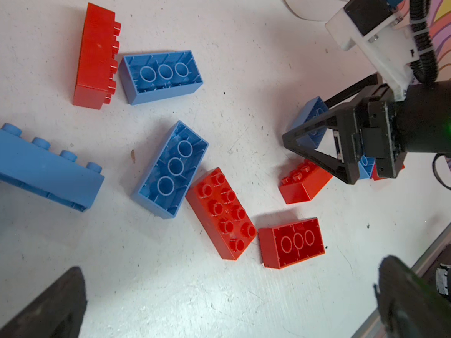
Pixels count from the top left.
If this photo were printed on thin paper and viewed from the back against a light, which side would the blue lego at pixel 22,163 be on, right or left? right
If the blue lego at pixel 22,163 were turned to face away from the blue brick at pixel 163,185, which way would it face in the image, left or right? left
